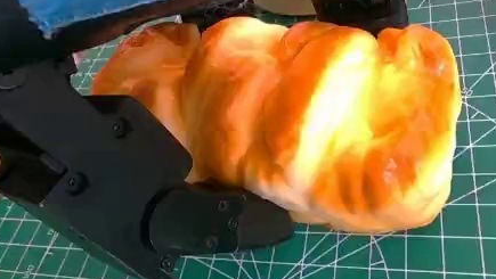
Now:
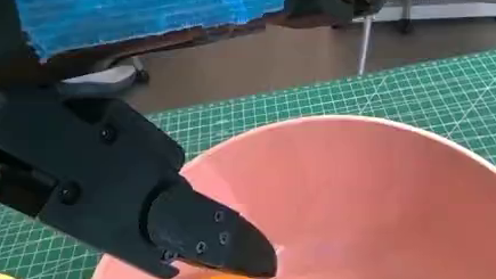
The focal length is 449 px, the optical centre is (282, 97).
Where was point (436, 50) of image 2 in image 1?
out of view
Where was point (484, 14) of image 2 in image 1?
out of view
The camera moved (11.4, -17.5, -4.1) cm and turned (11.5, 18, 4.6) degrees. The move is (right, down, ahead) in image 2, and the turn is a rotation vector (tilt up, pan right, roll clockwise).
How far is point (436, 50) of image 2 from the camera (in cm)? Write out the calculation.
Same point in image 1: out of view, so can't triangulate
Estimated depth: about 141.8 cm
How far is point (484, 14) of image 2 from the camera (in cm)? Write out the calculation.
Same point in image 1: out of view, so can't triangulate
Estimated depth: about 147.7 cm
